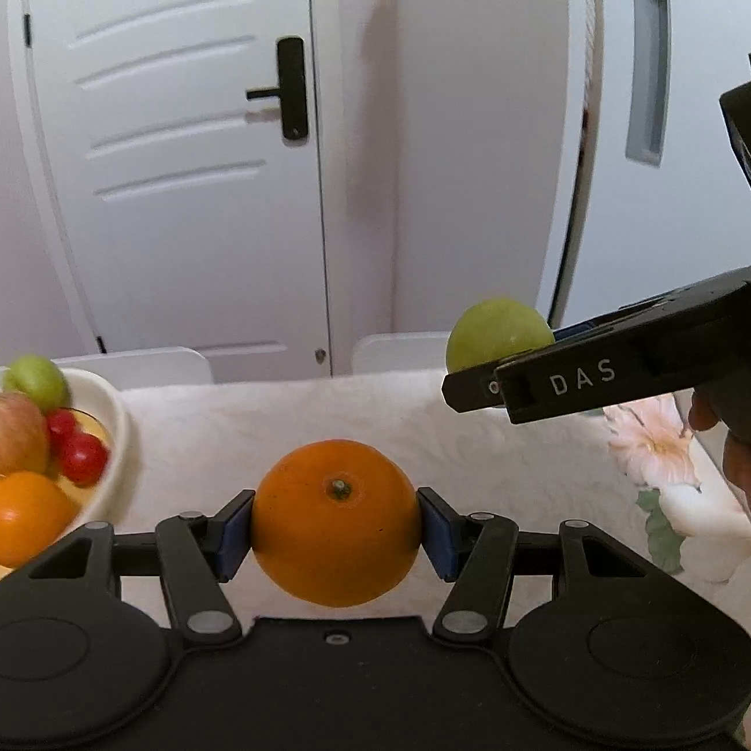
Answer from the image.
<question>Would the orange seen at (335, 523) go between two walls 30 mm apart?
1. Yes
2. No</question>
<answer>2</answer>
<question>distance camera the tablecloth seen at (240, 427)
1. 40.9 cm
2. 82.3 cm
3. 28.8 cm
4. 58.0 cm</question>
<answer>3</answer>
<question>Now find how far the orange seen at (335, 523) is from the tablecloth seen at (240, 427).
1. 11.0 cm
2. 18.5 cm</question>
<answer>2</answer>
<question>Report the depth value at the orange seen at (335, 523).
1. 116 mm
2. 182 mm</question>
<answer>1</answer>
